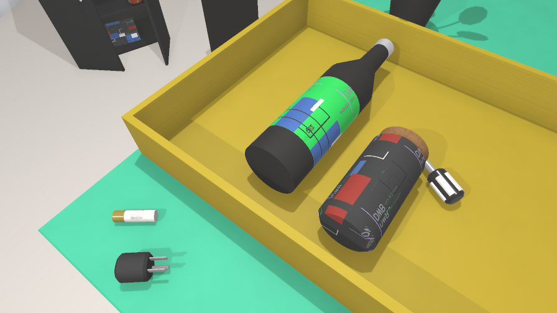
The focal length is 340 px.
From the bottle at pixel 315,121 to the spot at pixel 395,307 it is 215 mm.
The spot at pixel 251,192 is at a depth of 431 mm.
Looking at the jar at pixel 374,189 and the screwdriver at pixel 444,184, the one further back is the screwdriver.
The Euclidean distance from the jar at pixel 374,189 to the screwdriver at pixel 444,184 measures 115 mm.
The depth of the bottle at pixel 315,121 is 405 mm.
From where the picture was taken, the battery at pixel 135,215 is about 401 mm away.
